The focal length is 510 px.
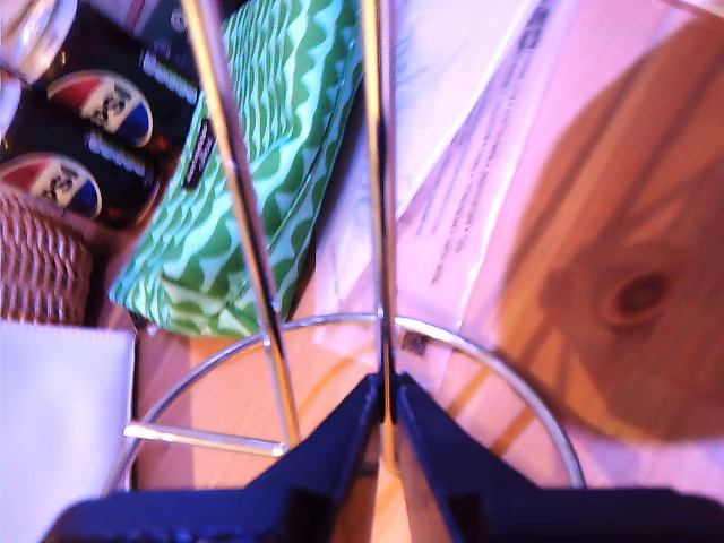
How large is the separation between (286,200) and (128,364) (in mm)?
168

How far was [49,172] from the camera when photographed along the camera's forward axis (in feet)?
1.09

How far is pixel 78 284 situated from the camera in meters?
0.37

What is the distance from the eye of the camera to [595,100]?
0.19 meters

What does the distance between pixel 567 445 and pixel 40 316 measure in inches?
13.24

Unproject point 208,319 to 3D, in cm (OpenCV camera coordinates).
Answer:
(-7.6, 2.0, 24.1)

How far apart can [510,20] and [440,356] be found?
151mm

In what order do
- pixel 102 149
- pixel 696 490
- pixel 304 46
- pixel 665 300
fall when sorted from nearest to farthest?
pixel 696 490, pixel 665 300, pixel 304 46, pixel 102 149

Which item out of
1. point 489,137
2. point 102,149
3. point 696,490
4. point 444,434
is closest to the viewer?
point 444,434

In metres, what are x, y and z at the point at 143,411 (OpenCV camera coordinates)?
(-0.135, 0.080, 0.307)

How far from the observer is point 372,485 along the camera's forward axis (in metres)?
0.11

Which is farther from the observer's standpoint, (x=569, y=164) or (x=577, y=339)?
(x=569, y=164)

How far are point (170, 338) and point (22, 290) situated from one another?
0.364 feet

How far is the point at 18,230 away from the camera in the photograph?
0.35 meters

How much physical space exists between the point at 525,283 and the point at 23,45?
1.081 ft

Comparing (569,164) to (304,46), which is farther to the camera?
(304,46)

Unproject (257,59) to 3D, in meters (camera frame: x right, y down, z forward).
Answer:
(-0.062, -0.120, 0.282)

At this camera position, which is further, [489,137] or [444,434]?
[489,137]

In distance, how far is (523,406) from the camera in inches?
6.68

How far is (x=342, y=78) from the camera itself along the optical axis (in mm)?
244

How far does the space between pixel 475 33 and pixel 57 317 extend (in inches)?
12.61

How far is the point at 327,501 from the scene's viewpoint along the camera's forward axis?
74 mm

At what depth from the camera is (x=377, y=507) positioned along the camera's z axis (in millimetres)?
191
